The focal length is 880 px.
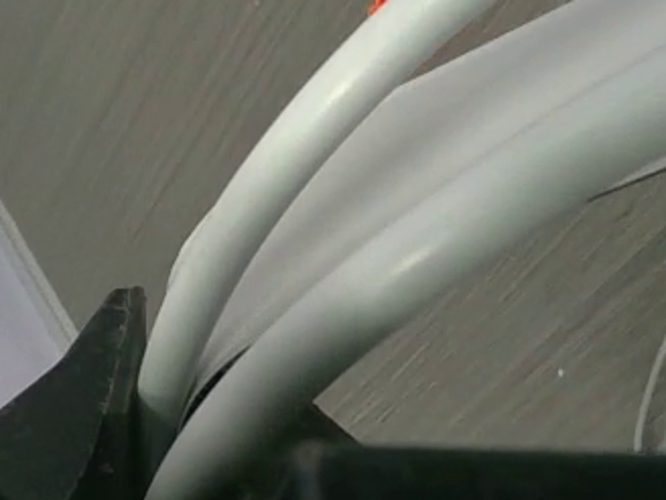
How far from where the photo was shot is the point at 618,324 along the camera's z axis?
0.400 meters

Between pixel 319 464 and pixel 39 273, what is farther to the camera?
pixel 39 273

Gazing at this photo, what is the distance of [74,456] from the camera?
7.6 cm

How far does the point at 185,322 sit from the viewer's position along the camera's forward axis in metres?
0.096

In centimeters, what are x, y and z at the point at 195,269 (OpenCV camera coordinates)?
(-1.5, 0.2, 9.6)

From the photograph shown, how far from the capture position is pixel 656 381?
0.393 m

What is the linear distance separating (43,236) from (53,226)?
0.62 inches

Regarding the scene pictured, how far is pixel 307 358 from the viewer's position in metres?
0.079

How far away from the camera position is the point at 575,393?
0.415 m

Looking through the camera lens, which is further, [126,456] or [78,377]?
[78,377]

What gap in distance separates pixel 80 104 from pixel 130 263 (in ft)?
0.405

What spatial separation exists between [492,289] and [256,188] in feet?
1.152

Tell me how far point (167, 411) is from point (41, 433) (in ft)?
0.051

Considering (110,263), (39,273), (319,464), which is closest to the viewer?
(319,464)

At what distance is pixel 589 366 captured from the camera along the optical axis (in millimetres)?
409

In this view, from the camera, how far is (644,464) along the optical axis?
0.037 meters

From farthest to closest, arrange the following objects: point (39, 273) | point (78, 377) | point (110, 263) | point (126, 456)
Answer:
point (39, 273) → point (110, 263) → point (78, 377) → point (126, 456)

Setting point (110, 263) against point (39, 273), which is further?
point (39, 273)

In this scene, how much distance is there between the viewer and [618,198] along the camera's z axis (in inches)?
15.54

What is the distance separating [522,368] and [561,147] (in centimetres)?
36.8

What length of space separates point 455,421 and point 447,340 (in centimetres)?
4.0

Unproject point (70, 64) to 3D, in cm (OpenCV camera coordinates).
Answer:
(-19.2, -13.5, 61.1)

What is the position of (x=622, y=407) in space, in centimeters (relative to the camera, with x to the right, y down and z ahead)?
(12.0, 6.6, 40.3)
